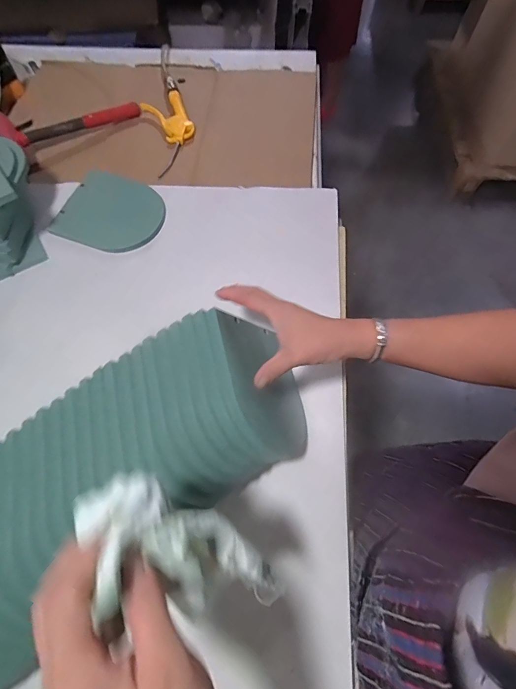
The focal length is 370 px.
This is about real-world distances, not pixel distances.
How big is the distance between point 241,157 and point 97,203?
287mm

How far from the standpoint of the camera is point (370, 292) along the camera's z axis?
6.421 feet

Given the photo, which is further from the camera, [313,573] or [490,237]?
[490,237]

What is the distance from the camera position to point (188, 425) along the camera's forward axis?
37.5 cm

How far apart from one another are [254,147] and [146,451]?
0.62 m

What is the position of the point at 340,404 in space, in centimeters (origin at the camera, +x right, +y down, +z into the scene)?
(11.2, 8.1, 49.8)

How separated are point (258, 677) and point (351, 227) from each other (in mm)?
1901

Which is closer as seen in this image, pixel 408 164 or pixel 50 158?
pixel 50 158

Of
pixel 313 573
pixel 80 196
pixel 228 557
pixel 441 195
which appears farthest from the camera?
pixel 441 195

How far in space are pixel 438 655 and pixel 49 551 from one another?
12.57 inches

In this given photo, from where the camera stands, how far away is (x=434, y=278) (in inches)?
77.14

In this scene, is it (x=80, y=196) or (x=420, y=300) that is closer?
(x=80, y=196)

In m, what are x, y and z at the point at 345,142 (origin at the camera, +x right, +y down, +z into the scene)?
(0.482, -1.116, 2.040)

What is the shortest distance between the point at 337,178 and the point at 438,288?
2.609 ft

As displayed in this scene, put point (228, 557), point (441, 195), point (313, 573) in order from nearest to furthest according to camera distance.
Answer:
point (228, 557), point (313, 573), point (441, 195)

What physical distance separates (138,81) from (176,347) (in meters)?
0.76

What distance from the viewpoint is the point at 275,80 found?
30.86 inches

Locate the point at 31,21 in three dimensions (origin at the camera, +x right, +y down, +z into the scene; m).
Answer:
(-1.035, -1.477, 1.692)

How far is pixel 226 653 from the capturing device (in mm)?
390

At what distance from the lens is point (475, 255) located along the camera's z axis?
6.316ft

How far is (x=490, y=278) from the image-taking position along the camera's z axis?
1.94 metres

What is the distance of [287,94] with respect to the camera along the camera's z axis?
0.77 meters

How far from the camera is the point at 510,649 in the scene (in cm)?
19.6
